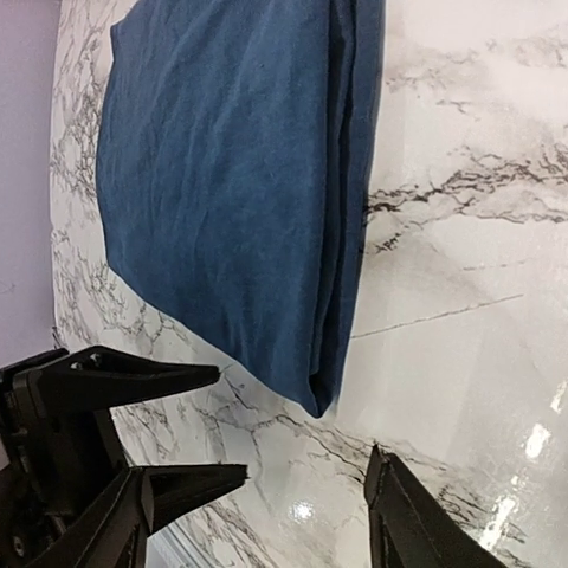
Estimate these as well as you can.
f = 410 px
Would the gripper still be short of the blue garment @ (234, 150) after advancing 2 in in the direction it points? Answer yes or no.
Yes.
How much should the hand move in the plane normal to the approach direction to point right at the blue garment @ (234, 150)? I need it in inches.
0.2 to the left, 2.5 up
